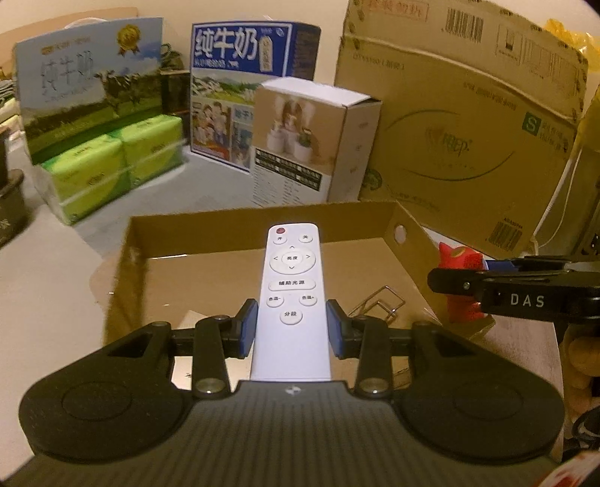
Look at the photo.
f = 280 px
[request] What's the camera depth reading for the green tissue pack at pixel <113, 169>?
[reply] 14.3 inches
[request] Between the spot at pixel <307, 86> and the white remote control at pixel <291, 285>, which is at greater depth?
[reply] the spot at pixel <307, 86>
[request] What's the camera depth reading for the shallow cardboard tray at pixel <411, 229>?
[reply] 13.3 inches
[request] From the camera's point of view, is the blue milk carton at pixel <255, 75> or the white product box at pixel <315, 139> farther away?
[reply] the blue milk carton
[request] What's the depth to the milk case at pixel <86, 82>?
[reply] 11.6 inches
